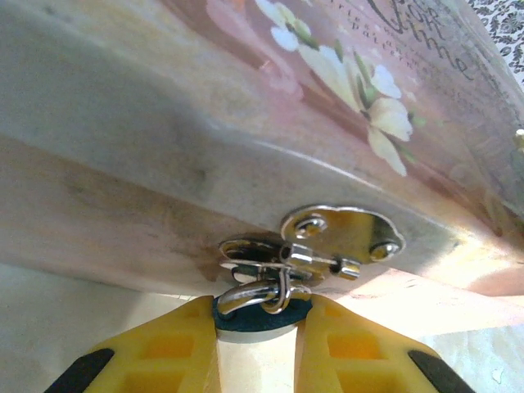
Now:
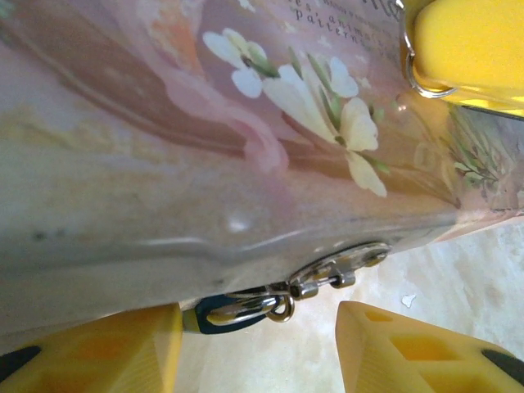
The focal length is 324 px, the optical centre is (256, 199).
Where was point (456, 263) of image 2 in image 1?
out of view
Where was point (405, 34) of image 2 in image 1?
moved
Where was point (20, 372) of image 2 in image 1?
on the gripper
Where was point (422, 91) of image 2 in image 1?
moved
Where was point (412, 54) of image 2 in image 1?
moved
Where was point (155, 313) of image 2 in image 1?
on the gripper
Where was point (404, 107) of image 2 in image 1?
moved
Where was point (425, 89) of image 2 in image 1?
moved
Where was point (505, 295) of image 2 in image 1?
out of view
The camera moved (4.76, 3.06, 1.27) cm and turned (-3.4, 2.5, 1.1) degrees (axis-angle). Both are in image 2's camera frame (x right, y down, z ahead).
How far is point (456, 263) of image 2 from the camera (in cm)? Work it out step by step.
Same point in image 1: out of view, so can't triangulate
Depth by eye ≈ 23.9 cm
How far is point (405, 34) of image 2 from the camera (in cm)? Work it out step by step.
Same point in image 1: it moved, so can't triangulate
Depth by eye ≈ 7.5 cm
